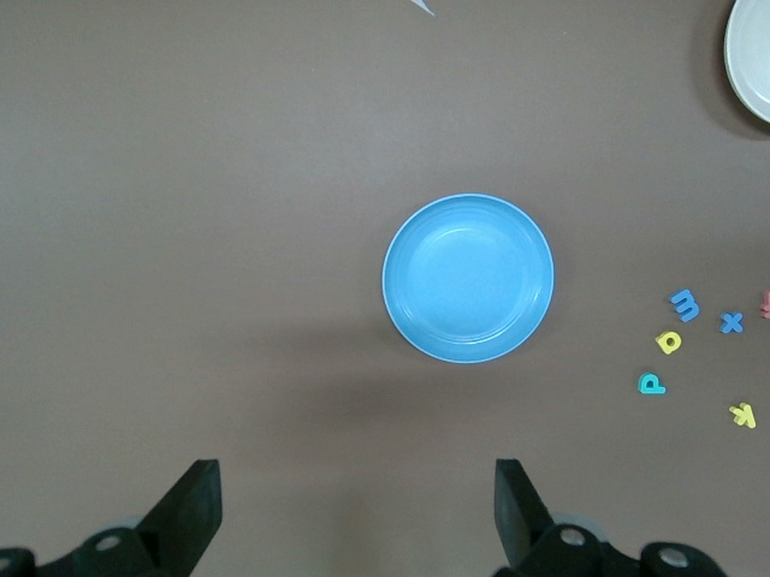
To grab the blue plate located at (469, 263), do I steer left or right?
Right.
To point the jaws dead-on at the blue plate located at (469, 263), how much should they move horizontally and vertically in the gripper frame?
It's 10.5 cm to the right and 6.3 cm up in the gripper's frame.
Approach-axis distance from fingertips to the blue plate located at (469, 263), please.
Something like 39.4 cm.
